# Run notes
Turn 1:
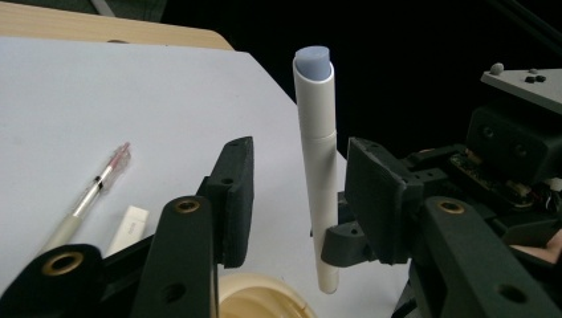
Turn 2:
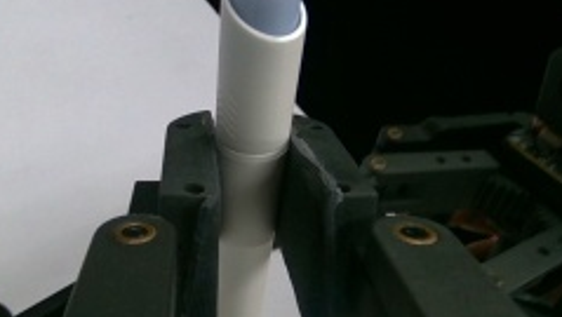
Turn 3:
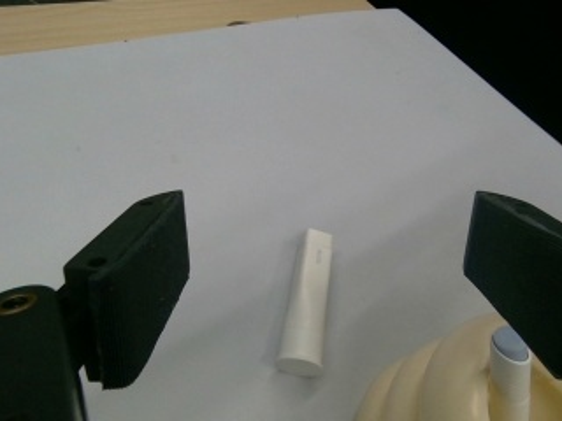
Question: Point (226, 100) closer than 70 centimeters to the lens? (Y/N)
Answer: Y

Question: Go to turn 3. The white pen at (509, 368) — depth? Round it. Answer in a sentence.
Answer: The camera is 12 centimeters from the white pen at (509, 368).

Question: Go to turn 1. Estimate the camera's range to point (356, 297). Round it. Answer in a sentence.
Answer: The camera is 34 centimeters from point (356, 297).

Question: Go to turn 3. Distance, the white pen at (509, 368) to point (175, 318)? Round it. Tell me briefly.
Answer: 17 centimeters or so.

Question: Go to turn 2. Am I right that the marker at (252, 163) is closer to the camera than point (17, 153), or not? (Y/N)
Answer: Y

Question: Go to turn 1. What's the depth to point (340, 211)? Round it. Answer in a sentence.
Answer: I'd say 15 centimeters.

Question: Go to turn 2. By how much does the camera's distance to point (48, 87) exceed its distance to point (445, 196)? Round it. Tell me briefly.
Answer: by 15 centimeters

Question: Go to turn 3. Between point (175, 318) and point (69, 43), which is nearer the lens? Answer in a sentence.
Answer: Point (175, 318) is closer.

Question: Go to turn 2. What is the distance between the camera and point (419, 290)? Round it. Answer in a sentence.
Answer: That's 6 centimeters.

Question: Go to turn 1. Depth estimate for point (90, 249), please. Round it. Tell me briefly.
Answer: Close to 6 centimeters.

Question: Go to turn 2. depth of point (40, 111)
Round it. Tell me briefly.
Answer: Close to 32 centimeters.

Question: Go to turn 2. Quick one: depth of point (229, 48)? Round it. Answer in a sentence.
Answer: I'd estimate 9 centimeters.

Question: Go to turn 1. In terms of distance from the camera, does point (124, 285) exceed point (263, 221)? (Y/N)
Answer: N

